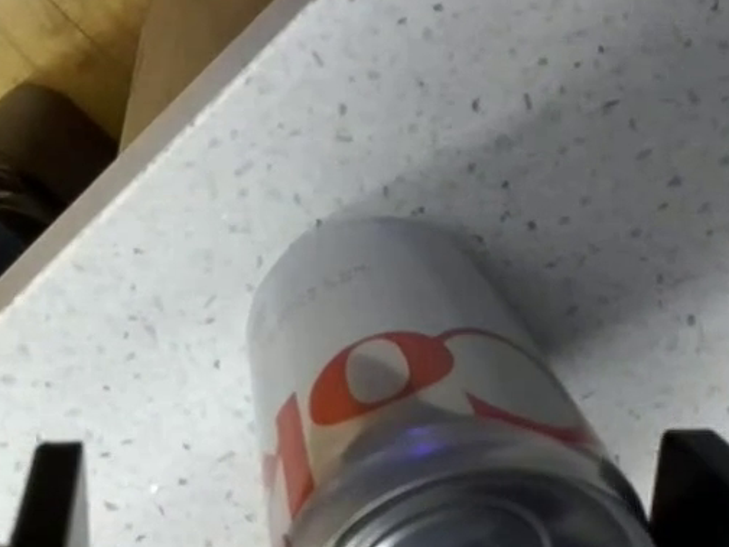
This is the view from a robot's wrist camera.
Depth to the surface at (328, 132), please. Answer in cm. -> Depth: 23.3 cm.
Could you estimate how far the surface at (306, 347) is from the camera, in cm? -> Around 19.4 cm.
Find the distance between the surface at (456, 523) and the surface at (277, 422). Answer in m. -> Straight line: 0.046 m.
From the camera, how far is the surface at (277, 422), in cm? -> The camera is 18.6 cm from the surface at (277, 422).
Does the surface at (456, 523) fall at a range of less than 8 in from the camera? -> yes
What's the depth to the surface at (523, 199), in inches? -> It's roughly 9.7 in from the lens.
